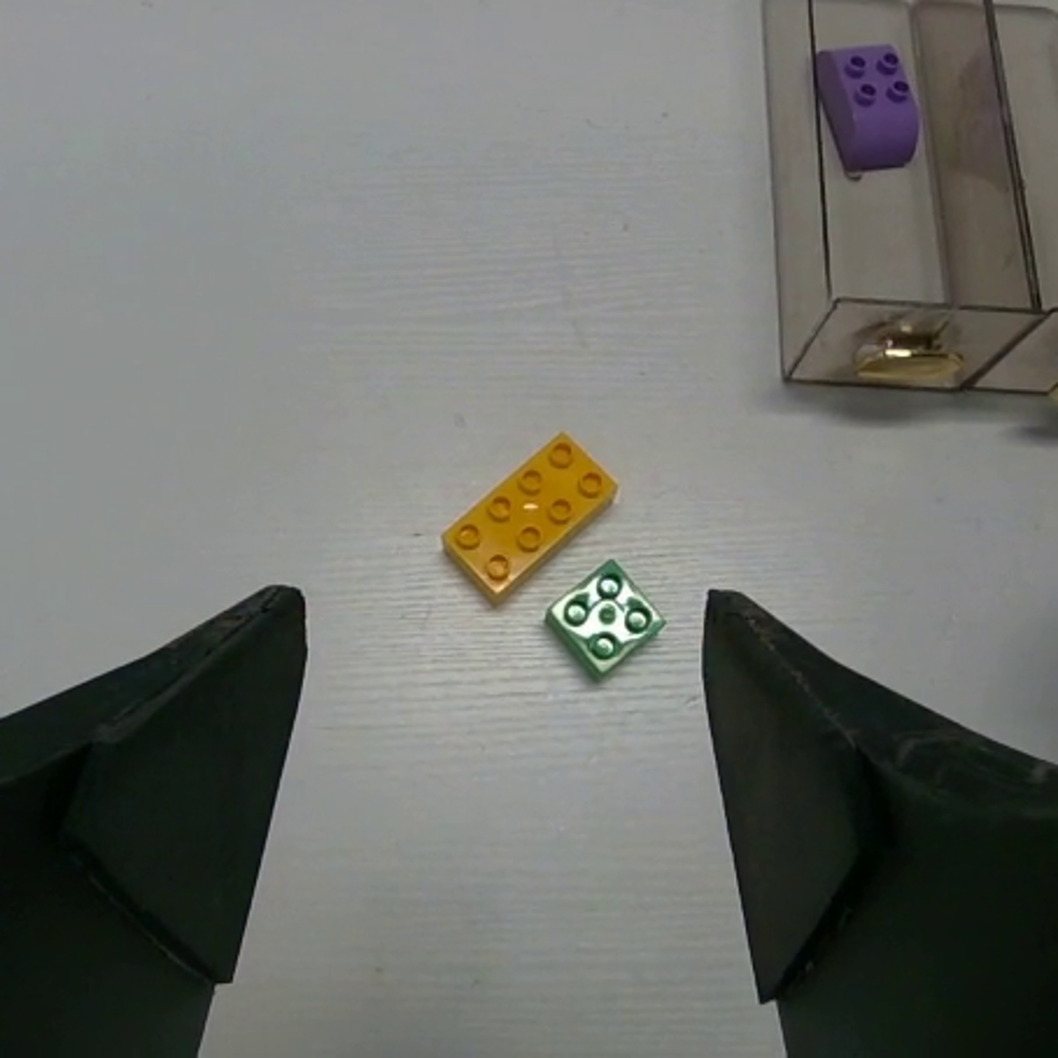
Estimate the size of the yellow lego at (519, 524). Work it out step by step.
Real size ≈ 6.5 cm
Endpoints: (467, 571), (592, 459)
Size in the image = √((592 − 467)² + (571 − 459)²) = 168 px
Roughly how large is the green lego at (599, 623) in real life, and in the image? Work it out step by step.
Real size ≈ 3.4 cm
Endpoints: (569, 648), (640, 591)
Size in the image = √((640 − 569)² + (648 − 591)²) = 91 px
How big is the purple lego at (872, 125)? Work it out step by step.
Real size ≈ 5.7 cm
Endpoints: (857, 48), (881, 169)
Size in the image = √((881 − 857)² + (169 − 48)²) = 123 px
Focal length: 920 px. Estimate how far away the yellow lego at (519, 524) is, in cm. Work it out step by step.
Distance from the camera = focal length × real size ÷ size in the image = 920 × 6.5 ÷ 168 = 35.6 cm
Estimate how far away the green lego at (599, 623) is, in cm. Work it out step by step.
Distance from the camera = focal length × real size ÷ size in the image = 920 × 3.4 ÷ 91 = 34.4 cm
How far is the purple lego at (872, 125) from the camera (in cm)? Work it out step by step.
Distance from the camera = focal length × real size ÷ size in the image = 920 × 5.7 ÷ 123 = 42.6 cm
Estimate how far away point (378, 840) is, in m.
0.325
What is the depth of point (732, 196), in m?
0.421
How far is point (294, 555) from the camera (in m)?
0.357
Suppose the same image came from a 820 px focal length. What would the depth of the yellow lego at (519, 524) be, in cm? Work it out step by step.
Distance from the camera = focal length × real size ÷ size in the image = 820 × 6.5 ÷ 168 = 31.7 cm
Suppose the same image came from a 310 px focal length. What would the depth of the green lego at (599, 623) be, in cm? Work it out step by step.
Distance from the camera = focal length × real size ÷ size in the image = 310 × 3.4 ÷ 91 = 11.6 cm
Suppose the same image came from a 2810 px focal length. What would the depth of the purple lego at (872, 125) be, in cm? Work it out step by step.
Distance from the camera = focal length × real size ÷ size in the image = 2810 × 5.7 ÷ 123 = 130.2 cm
